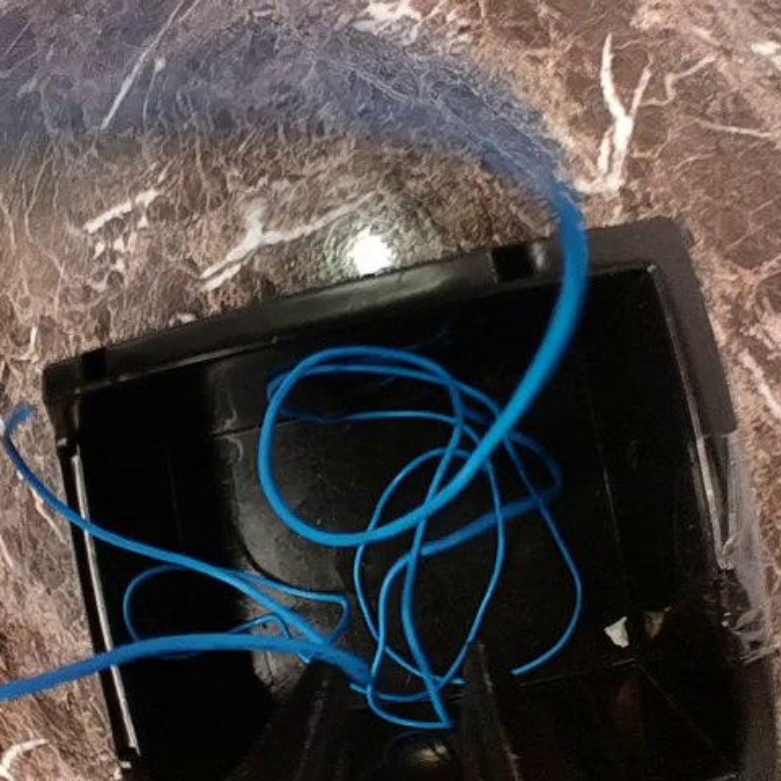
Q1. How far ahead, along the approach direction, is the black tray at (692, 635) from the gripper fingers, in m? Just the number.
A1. 0.006

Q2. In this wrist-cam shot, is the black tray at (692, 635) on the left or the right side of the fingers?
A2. right

